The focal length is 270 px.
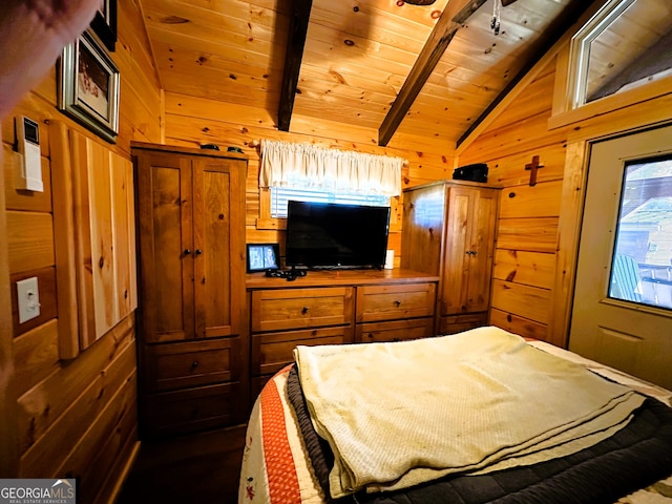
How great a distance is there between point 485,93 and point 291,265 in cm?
233

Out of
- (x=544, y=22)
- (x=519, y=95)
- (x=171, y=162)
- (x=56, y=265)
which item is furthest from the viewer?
(x=519, y=95)

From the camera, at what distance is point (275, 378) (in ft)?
3.73

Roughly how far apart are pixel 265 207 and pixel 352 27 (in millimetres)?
1467

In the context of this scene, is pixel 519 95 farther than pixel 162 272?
Yes

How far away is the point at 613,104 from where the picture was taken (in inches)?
66.8

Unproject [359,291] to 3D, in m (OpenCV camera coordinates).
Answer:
(0.18, 0.30, 2.11)

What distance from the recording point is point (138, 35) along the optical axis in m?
1.61

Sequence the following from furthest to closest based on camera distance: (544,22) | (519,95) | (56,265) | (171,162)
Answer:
(519,95), (544,22), (171,162), (56,265)

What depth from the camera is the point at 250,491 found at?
2.42ft

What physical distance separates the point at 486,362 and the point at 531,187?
1.74m

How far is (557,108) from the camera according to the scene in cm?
203

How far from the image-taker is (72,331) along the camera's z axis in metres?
0.93

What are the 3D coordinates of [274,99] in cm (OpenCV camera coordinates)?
(-52, -129, 232)

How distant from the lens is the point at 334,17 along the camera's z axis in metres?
1.80

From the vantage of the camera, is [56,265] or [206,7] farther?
[206,7]

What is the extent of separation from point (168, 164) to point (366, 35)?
1597mm

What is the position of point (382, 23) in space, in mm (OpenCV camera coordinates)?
(319, -1559, 1875)

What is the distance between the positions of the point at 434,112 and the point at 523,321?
6.66 ft

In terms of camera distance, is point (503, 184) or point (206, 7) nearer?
point (206, 7)

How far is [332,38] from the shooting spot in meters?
1.92

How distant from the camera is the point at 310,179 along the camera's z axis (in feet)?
8.20

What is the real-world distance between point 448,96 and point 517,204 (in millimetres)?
1128
